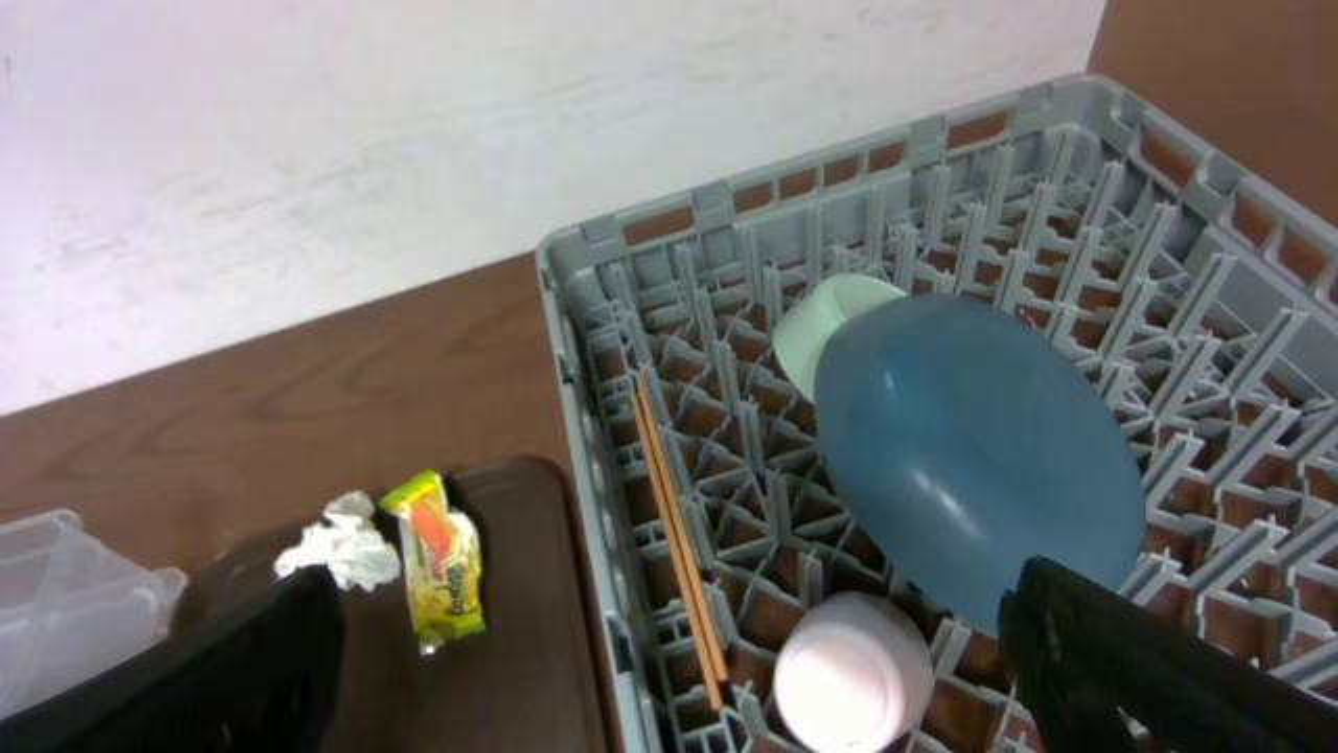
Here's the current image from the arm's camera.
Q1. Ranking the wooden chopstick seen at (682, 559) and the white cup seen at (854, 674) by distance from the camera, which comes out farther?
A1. the wooden chopstick

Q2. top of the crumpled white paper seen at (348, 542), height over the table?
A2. 0.049 m

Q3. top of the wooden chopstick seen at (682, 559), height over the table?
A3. 0.036 m

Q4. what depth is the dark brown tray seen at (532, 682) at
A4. 0.425 m

